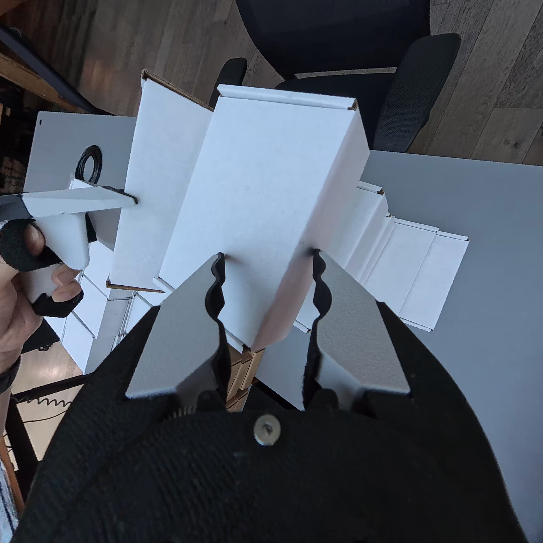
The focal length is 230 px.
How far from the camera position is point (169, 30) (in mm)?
2072

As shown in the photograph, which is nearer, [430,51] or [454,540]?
[454,540]

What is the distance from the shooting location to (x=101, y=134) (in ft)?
3.177

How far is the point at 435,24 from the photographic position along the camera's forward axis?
1054 millimetres

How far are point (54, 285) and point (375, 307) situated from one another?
260 millimetres

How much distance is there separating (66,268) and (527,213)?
59.8 cm

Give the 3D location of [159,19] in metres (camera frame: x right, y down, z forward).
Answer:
(-1.057, -2.383, 2.158)

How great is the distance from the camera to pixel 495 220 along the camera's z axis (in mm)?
366

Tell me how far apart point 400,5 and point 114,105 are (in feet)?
10.263

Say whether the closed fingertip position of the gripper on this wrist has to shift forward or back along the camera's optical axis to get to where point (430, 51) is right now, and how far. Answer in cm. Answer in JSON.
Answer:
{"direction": "forward", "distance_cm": 29.0}

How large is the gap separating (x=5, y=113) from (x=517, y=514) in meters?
3.597

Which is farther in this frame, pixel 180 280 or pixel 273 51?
pixel 273 51

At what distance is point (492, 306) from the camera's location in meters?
0.363

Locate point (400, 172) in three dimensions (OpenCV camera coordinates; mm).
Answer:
(247, -189, 437)

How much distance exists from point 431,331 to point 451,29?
4.739 feet

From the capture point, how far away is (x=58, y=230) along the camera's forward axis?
167 mm

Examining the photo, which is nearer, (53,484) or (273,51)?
(53,484)

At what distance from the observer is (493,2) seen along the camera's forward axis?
3.134ft

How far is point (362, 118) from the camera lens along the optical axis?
2.159 feet

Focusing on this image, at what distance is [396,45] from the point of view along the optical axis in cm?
55.3

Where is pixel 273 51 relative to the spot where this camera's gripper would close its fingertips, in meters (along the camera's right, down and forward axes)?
(0.009, -0.663, 0.546)

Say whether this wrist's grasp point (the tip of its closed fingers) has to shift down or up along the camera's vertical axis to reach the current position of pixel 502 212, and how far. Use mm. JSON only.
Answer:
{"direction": "up", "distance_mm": 81}

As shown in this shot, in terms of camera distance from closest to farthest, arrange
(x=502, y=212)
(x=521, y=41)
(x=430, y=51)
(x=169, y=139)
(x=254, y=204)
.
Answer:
(x=254, y=204) < (x=169, y=139) < (x=502, y=212) < (x=430, y=51) < (x=521, y=41)

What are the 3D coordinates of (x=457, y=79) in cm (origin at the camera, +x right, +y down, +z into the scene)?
(81.9, -84.5, 100.3)

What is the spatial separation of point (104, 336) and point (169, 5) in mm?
3062

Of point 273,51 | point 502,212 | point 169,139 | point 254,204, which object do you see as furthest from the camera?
point 273,51

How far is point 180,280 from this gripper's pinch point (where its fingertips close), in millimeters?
73
